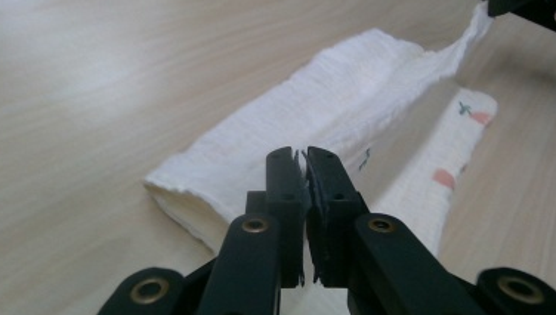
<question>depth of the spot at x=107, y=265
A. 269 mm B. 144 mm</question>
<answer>B</answer>
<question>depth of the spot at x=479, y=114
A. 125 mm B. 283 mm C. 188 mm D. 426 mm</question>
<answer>B</answer>
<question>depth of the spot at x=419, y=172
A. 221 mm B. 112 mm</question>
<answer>A</answer>
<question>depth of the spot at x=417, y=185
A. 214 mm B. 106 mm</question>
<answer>A</answer>
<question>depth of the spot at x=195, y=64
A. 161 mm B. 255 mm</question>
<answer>B</answer>
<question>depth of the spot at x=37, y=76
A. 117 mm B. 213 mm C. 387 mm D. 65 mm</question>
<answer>B</answer>
